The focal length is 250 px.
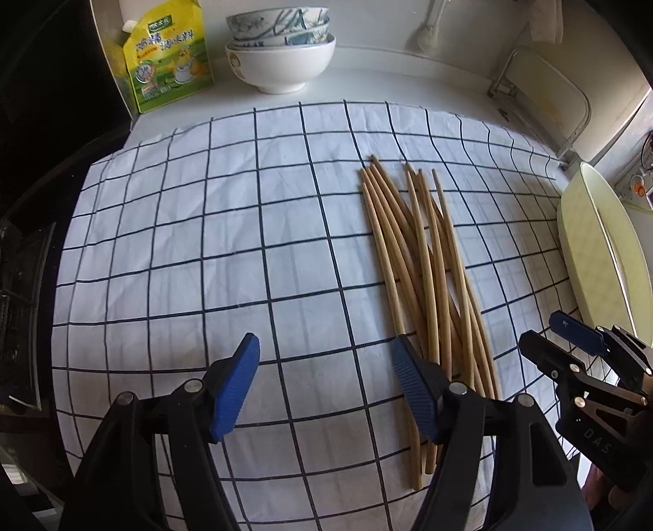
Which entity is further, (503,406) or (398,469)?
(398,469)

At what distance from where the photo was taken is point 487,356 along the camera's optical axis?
0.151m

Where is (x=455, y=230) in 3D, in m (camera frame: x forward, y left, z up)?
(0.194, -0.112, 0.038)

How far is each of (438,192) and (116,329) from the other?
295mm

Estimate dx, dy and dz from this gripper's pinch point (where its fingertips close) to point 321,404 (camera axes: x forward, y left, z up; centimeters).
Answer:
(0.6, 0.2, -4.4)

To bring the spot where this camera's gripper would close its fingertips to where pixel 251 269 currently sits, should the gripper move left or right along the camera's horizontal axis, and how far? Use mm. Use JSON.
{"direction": "left", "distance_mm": 50}

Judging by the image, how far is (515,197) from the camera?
8.76 inches

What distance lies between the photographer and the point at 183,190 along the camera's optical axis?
0.186 m

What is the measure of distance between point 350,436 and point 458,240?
0.172m

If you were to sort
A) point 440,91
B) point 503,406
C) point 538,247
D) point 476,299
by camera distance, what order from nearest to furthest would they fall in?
point 503,406 < point 476,299 < point 538,247 < point 440,91

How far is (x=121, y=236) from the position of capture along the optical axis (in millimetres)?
166

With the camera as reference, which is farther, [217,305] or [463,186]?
[463,186]

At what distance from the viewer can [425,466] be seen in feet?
0.392

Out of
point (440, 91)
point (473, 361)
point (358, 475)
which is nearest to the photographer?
point (358, 475)

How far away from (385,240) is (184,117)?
0.291 meters

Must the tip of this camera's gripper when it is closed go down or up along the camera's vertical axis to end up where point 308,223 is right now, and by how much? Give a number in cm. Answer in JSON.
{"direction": "up", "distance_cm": 7.2}

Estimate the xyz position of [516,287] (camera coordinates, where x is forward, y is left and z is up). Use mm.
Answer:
(179, -173, -12)

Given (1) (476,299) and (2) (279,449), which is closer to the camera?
(2) (279,449)

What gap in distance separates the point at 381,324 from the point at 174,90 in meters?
0.399

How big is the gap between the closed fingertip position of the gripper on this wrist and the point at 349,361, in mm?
30

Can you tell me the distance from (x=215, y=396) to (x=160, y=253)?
0.143m

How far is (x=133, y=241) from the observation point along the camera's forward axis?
0.165 meters

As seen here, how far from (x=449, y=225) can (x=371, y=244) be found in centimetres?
7.1

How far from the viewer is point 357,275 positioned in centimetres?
17.0

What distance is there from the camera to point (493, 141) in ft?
0.782

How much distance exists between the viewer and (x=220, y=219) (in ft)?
0.585

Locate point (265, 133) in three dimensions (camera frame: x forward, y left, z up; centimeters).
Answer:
(20.9, 5.8, 13.5)
